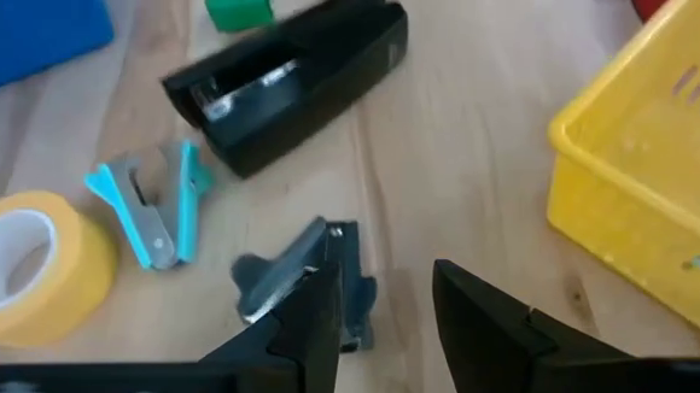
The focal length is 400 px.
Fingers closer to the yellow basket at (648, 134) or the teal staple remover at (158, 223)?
teal staple remover

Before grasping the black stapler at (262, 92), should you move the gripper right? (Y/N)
N.

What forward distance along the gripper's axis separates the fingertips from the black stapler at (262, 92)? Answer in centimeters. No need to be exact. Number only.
9

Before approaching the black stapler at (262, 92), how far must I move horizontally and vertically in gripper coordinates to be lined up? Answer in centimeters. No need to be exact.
left 5 / up 5

